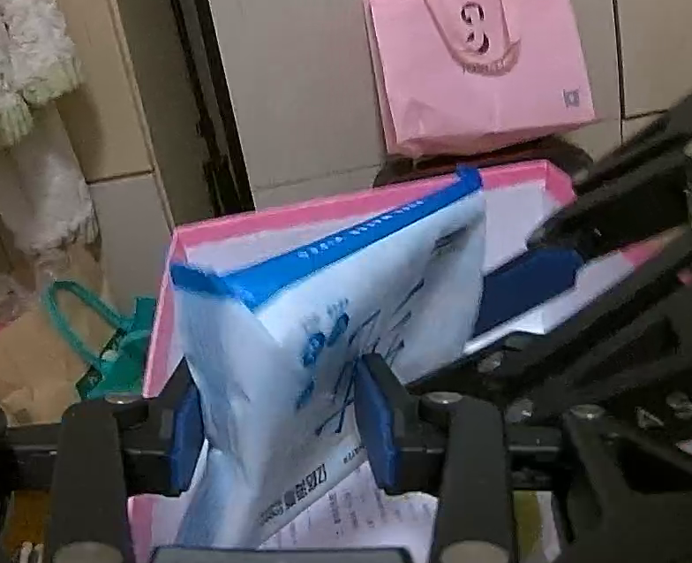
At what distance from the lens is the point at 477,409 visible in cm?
10.5

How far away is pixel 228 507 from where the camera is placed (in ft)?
0.450

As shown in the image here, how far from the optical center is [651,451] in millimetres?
87

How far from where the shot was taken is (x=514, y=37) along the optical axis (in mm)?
909

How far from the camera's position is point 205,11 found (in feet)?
3.076

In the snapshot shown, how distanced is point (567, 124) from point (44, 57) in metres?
0.802

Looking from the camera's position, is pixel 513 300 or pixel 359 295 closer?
pixel 359 295

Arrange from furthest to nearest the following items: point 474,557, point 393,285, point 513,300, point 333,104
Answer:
point 333,104 > point 513,300 > point 393,285 > point 474,557

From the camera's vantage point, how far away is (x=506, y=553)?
66 millimetres

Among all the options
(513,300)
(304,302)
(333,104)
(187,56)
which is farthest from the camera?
(187,56)

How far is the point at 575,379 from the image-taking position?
12.1 centimetres

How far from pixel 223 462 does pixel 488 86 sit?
87.7 cm

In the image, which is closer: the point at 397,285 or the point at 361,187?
the point at 397,285

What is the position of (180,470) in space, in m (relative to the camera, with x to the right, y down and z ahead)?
(-0.027, 0.032, 0.106)

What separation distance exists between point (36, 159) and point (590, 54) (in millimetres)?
981

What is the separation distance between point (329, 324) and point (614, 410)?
0.059m

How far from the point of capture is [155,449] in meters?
0.102

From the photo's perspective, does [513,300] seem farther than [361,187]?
No

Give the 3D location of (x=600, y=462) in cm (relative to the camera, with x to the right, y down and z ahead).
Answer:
(3.5, 2.5, 8.2)

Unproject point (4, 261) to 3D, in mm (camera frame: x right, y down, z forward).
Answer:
(-659, -29, 1160)

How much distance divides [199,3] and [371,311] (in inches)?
36.31

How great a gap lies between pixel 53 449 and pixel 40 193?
1.094 metres

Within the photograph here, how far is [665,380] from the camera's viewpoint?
0.333ft
